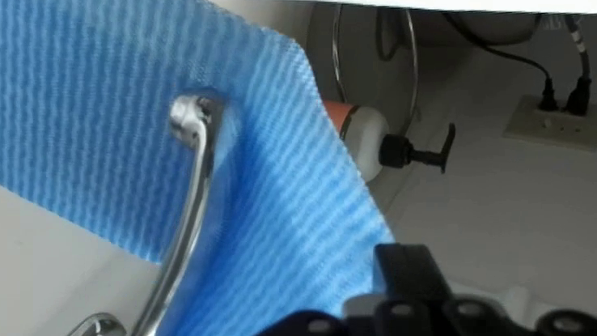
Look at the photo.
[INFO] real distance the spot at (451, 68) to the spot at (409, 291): 841mm
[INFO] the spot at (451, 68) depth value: 930mm
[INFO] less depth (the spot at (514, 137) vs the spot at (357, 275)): the spot at (357, 275)
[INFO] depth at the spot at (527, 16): 727mm
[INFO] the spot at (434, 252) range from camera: 619mm
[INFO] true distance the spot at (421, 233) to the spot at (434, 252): 32mm
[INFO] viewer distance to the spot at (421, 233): 644mm
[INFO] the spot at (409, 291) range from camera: 135mm
